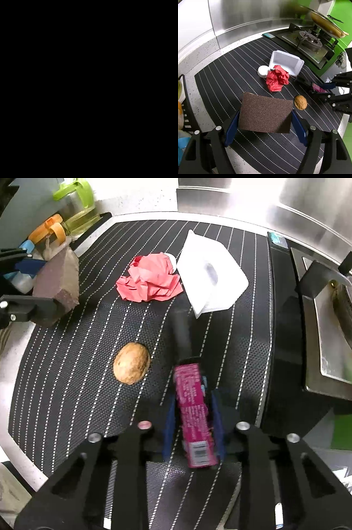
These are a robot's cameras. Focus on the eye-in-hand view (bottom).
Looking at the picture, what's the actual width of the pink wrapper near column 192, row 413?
1.8 centimetres
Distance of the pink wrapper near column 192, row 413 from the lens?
10.5 centimetres
